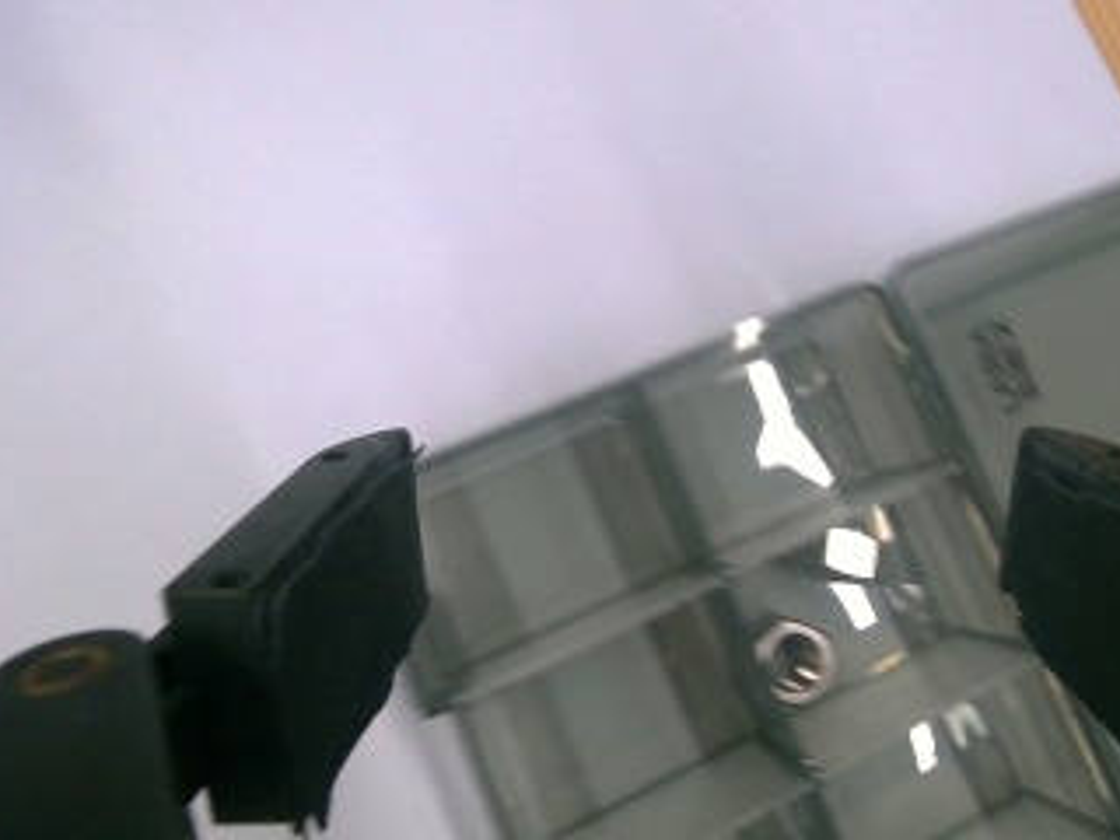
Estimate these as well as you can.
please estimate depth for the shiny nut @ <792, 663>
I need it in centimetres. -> The shiny nut @ <792, 663> sits about 20.6 centimetres away.
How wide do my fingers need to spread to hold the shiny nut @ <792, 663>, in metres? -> Somewhere near 0.019 metres.
